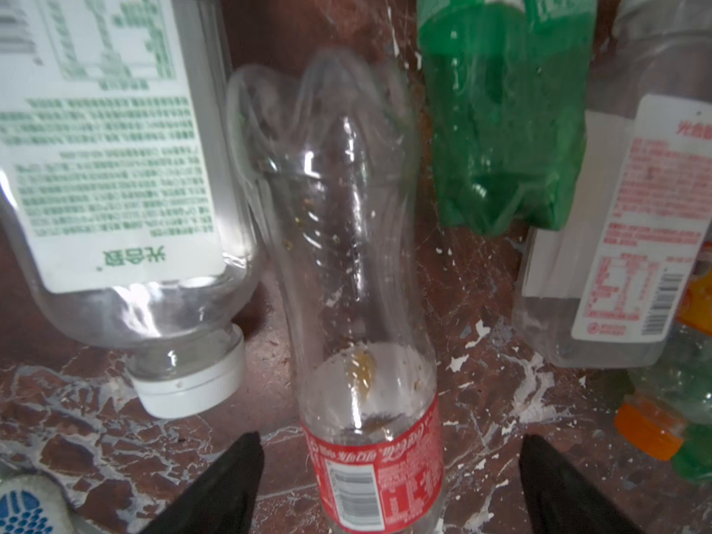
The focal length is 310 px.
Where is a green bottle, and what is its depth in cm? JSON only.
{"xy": [504, 46], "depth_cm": 9.3}
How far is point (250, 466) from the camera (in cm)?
8.6
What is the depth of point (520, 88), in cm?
9.8
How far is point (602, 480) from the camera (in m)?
0.24
